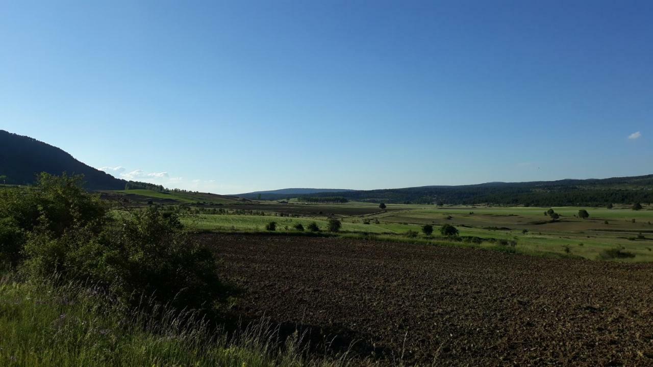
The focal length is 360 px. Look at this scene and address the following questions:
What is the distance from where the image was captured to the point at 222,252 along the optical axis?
1192 inches

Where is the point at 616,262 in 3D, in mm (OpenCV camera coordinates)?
(24690, 6753, 30781)

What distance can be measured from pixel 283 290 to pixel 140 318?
10.9 meters

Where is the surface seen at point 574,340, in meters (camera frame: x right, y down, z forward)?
(8.01, 5.08, 11.67)

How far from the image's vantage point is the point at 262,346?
889 centimetres

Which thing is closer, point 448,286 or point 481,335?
point 481,335

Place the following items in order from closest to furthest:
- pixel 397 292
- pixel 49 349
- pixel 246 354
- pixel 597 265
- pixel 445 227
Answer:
pixel 49 349, pixel 246 354, pixel 397 292, pixel 597 265, pixel 445 227

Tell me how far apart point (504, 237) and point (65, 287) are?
53.0 metres

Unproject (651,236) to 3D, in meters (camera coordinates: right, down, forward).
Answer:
(52.98, 8.60, 58.91)

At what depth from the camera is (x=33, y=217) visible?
1427 cm

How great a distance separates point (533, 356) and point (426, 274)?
12.7 m

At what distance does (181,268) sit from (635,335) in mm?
14831

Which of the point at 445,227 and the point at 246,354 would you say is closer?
the point at 246,354

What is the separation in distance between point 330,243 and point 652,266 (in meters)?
27.5

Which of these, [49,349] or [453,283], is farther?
[453,283]

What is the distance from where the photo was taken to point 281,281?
19.7 meters

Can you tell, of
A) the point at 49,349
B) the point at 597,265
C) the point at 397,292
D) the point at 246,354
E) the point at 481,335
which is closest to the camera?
the point at 49,349

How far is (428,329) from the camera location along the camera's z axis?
12383 mm

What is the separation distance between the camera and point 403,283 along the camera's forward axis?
2008 cm

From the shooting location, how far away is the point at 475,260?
98.1ft

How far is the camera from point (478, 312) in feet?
48.2

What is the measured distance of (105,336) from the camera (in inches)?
188

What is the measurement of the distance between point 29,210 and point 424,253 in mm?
28482
